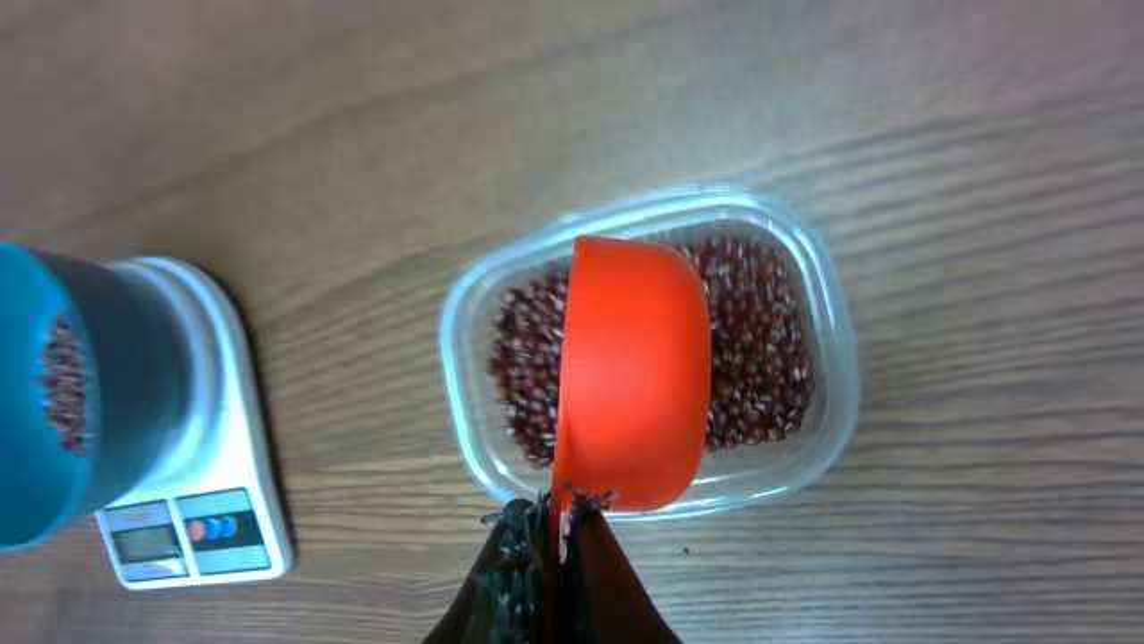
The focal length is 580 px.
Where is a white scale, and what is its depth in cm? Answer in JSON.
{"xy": [192, 528], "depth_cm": 37.7}
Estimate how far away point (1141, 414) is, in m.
0.227
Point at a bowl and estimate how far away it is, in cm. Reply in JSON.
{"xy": [748, 474], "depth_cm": 21.3}
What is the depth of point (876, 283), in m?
0.257
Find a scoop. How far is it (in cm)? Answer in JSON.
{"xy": [637, 324], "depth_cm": 11.6}
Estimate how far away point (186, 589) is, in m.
0.409
